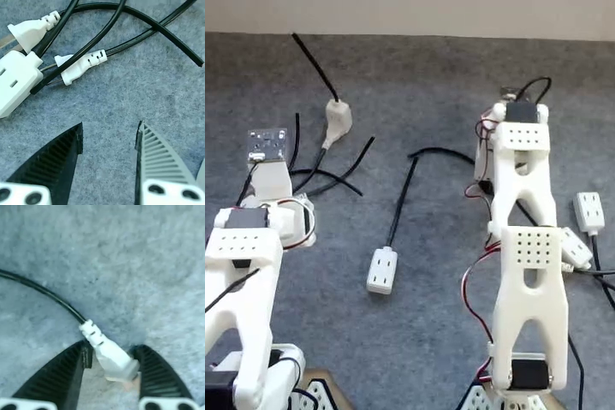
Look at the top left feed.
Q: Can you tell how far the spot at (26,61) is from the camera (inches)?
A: roughly 5.8 inches
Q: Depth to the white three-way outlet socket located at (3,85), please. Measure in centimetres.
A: roughly 14.5 centimetres
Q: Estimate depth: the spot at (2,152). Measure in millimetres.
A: roughly 166 millimetres
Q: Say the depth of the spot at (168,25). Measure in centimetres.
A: roughly 16.9 centimetres
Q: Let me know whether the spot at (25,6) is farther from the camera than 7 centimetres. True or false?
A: true
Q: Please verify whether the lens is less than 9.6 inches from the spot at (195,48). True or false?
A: true
